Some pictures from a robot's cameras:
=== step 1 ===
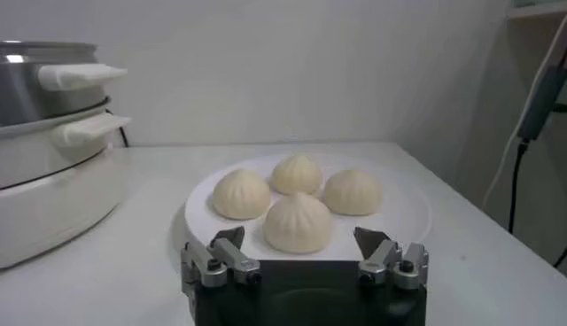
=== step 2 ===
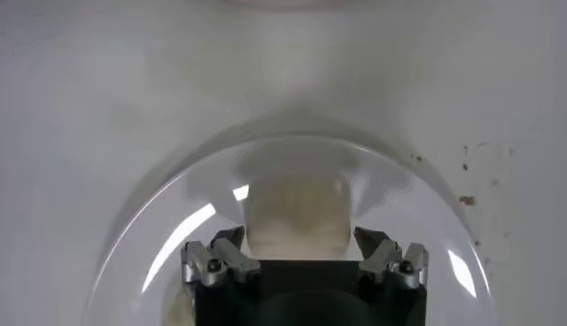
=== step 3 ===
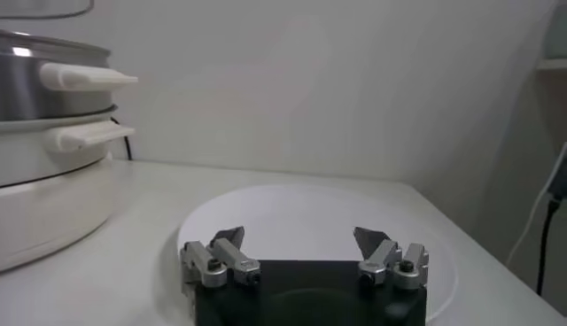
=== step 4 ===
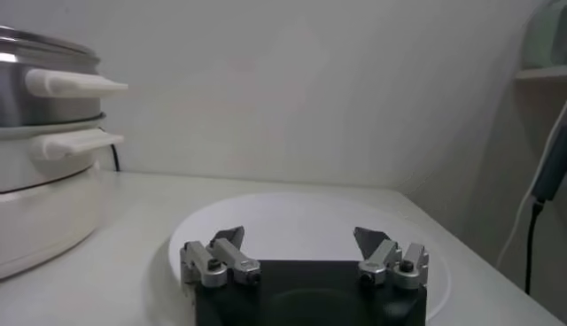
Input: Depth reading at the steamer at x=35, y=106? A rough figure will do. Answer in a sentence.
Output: The steamer at x=35, y=106 has a depth from the camera of 27 cm.
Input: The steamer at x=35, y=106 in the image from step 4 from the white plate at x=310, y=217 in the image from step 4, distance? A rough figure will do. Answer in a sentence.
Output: The steamer at x=35, y=106 in the image from step 4 and the white plate at x=310, y=217 in the image from step 4 are 36 cm apart.
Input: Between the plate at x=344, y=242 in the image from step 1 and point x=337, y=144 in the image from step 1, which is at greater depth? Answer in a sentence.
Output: Between the plate at x=344, y=242 in the image from step 1 and point x=337, y=144 in the image from step 1, the more distant from the lens is point x=337, y=144 in the image from step 1.
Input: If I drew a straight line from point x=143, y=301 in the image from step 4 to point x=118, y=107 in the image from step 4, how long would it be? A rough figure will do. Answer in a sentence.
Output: distance from point x=143, y=301 in the image from step 4 to point x=118, y=107 in the image from step 4 is roughly 48 cm
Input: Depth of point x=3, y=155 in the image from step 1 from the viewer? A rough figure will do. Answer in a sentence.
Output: Point x=3, y=155 in the image from step 1 sits 27 cm from the camera.
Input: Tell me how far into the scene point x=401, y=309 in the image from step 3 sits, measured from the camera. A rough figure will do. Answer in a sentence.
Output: Point x=401, y=309 in the image from step 3 has a depth from the camera of 13 cm.
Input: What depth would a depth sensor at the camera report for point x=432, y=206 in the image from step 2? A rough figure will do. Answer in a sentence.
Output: Looking through the camera, point x=432, y=206 in the image from step 2 is about 24 cm away.
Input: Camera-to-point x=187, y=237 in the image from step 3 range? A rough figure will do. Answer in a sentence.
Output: Point x=187, y=237 in the image from step 3 is at a depth of 32 cm.
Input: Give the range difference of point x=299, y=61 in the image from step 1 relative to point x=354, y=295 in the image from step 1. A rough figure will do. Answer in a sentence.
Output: From the viewpoint, point x=299, y=61 in the image from step 1 is farther than point x=354, y=295 in the image from step 1 by approximately 47 cm.
